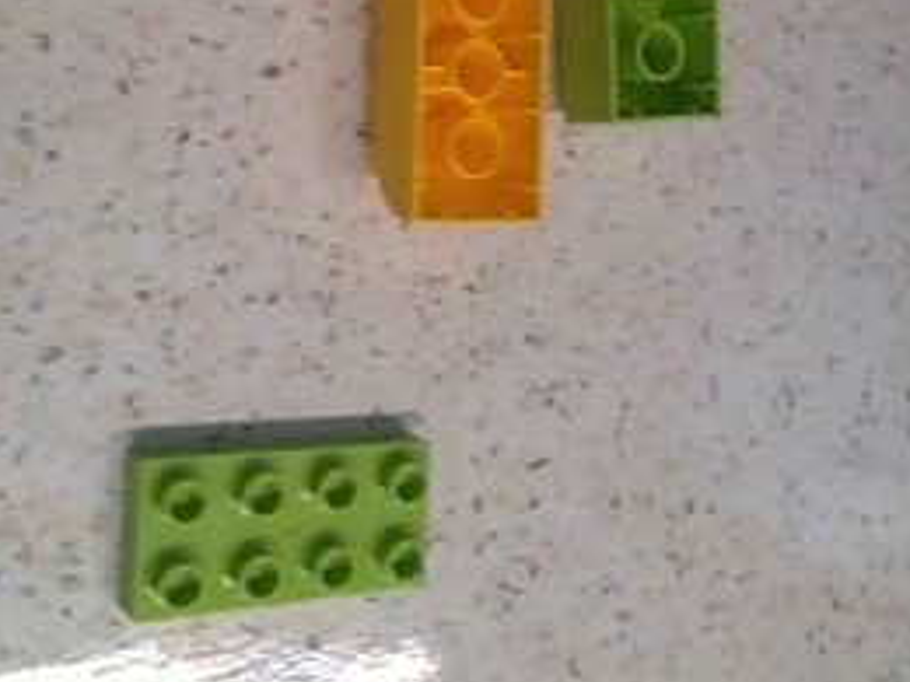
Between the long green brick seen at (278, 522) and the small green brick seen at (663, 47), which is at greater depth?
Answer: small green brick
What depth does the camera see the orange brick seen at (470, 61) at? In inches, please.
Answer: 11.3
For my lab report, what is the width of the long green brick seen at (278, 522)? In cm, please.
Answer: 3.2
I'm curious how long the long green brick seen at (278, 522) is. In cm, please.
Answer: 6.3
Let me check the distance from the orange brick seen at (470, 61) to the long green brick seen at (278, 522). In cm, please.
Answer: 10.2
